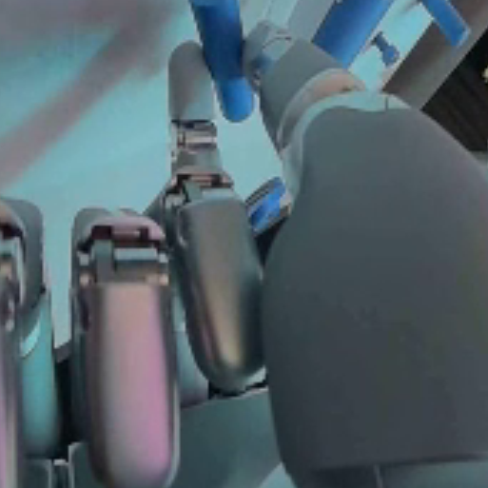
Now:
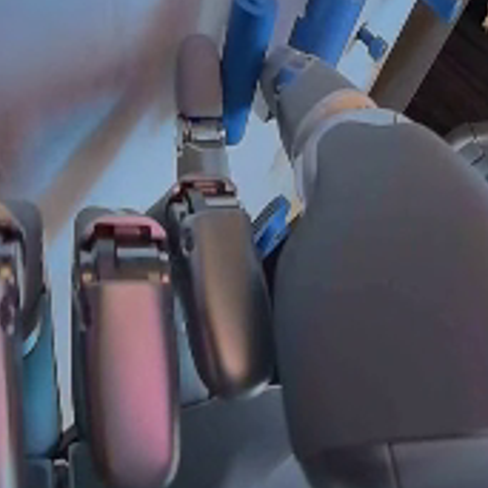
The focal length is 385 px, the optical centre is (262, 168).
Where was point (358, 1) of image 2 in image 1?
[386, 2]
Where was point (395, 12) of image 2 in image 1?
[410, 28]
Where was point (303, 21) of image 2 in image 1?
[339, 6]
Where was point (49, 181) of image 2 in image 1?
[106, 81]
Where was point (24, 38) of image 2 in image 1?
out of view
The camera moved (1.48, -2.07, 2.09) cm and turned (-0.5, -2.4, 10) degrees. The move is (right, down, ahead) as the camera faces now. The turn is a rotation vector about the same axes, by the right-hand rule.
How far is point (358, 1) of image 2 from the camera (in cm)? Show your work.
In image 1: (386, 2)
Lens distortion: too large to triangulate
Estimated depth ~ 14.1 cm
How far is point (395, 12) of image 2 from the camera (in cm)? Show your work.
In image 1: (410, 28)
Lens distortion: too large to triangulate
Estimated depth ~ 28.1 cm
